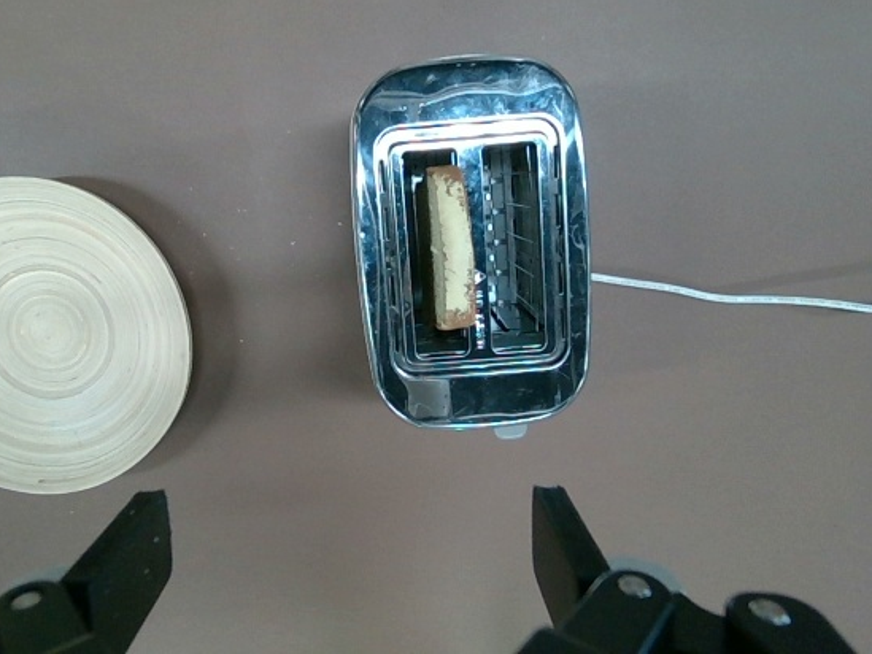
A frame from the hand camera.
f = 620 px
Q: What's the depth to the toaster at x=380, y=275 (meters)? Digits only.
A: 0.412
Q: I'm curious how wide the toast at x=450, y=248 is. (Unit: meters) Digits only.
A: 0.025
Q: In three-dimensional space, how far apart are the toaster at x=380, y=275 and the toast at x=450, y=248 (meters)? Digits only.
A: 0.060
Q: How far into the scene is the toast at x=450, y=248, counting from the camera (meters)? Digits only.
A: 0.373
Q: What would a ruler say the toast at x=450, y=248 is, lengthwise (meters)? Digits only.
A: 0.101
